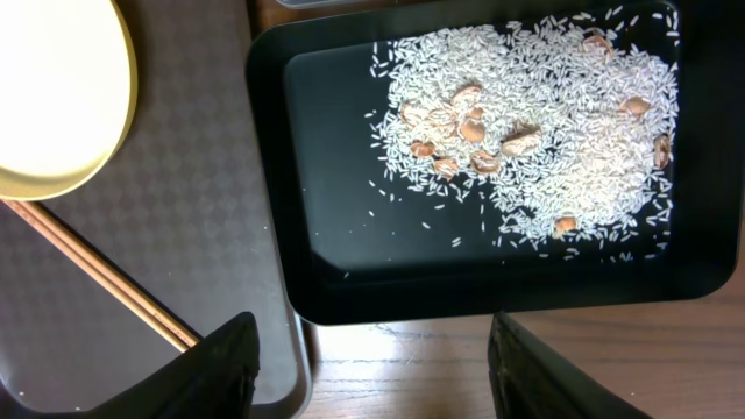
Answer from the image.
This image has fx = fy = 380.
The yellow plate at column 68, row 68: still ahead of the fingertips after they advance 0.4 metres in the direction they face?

No

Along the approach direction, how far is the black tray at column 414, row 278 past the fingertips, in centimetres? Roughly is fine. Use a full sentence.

Along the gripper's pointing direction, the black tray at column 414, row 278 lies ahead of the fingertips by 16 centimetres.

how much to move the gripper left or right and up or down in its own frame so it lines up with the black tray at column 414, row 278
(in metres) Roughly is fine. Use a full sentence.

The sideways and vertical offset from the gripper's axis to the black tray at column 414, row 278 is 0.03 metres right and 0.09 metres down.

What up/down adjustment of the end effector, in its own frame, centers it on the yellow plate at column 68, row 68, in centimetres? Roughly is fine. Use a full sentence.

The up/down offset of the yellow plate at column 68, row 68 from the tool axis, in the gripper's own frame, is 5 centimetres up.

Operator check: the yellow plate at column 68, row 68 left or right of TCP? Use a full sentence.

To reach the yellow plate at column 68, row 68, the hand has to go left.

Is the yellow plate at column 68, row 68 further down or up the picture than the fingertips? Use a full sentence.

The yellow plate at column 68, row 68 is further up in the picture.

